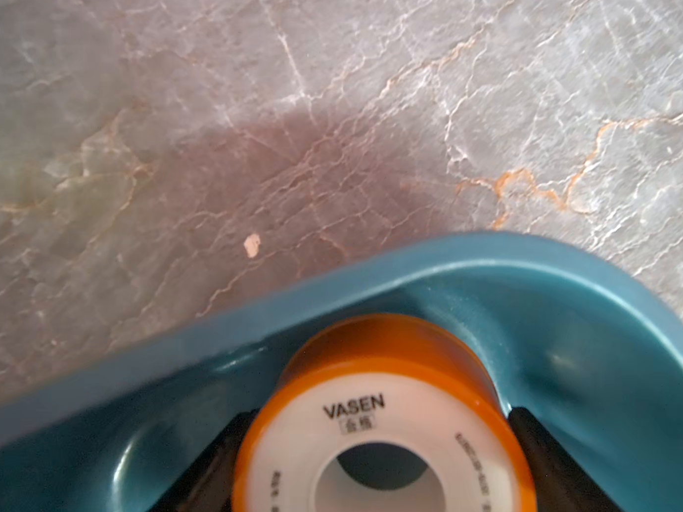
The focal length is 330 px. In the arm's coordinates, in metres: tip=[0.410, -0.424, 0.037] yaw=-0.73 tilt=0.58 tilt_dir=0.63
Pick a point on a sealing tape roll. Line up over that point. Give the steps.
Sealing tape roll: at (385, 390)
Spot straight below the gripper: (372, 398)
Offset right in the image ≈ -0.004 m
Offset up in the image ≈ 0.019 m
Image right, in the arm's axes = (cos(yaw), sin(yaw)) = (cos(-0.73), sin(-0.73)) = (0.745, -0.667)
Image up, in the arm's axes = (-sin(yaw), cos(yaw)) = (0.667, 0.745)
Move = offset right × image right + offset up × image up = -0.004 × (0.745, -0.667) + 0.019 × (0.667, 0.745) = (0.010, 0.017) m
New position = tip + move = (0.410, -0.424) + (0.010, 0.017) = (0.420, -0.407) m
Distance to move = √(0.010² + 0.017²) = 0.01972 m
Lined up before the move (within 0.02 m)? 0.01972 < 0.02, so yes
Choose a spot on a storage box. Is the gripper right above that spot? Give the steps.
Storage box: at (577, 272)
Spot straight below the gripper: (372, 398)
Offset right in the image ≈ 0.028 m
Offset up in the image ≈ 0.040 m
Image right, in the arm's axes = (cos(yaw), sin(yaw)) = (cos(-0.73), sin(-0.73)) = (0.745, -0.667)
Image up, in the arm's axes = (-sin(yaw), cos(yaw)) = (0.667, 0.745)
Move = offset right × image right + offset up × image up = 0.028 × (0.745, -0.667) + 0.040 × (0.667, 0.745) = (0.048, 0.011) m
New position = tip + move = (0.410, -0.424) + (0.048, 0.011) = (0.458, -0.413) m
Distance to move = √(0.048² + 0.011²) = 0.049 m
Lined up (within 0.02 m)? 0.049 ≥ 0.02, so no
